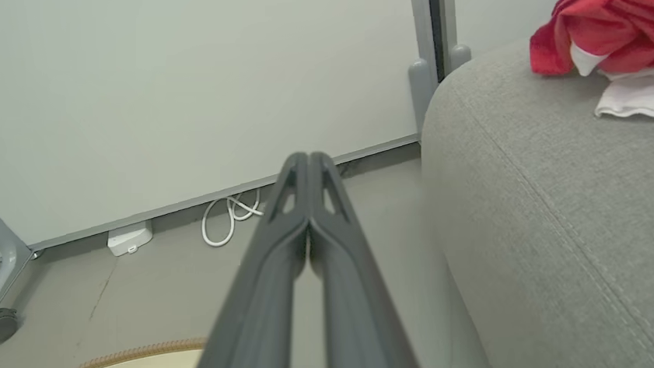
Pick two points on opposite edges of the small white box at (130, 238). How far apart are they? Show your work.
Real size ≈ 9.9 cm
Edges: (107, 245), (151, 233)
Apparent size = √((151 - 107)² + (245 - 233)²) = 46 px
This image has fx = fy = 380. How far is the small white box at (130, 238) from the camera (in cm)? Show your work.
Depth = focal length · real size / apparent size = 380 · 9.9 / 46 = 81.8 cm
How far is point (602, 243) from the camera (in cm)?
21.7
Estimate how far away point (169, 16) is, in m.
0.63
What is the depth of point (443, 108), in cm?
42.1
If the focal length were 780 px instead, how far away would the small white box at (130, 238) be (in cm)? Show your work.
Depth = focal length · real size / apparent size = 780 · 9.9 / 46 = 167.9 cm
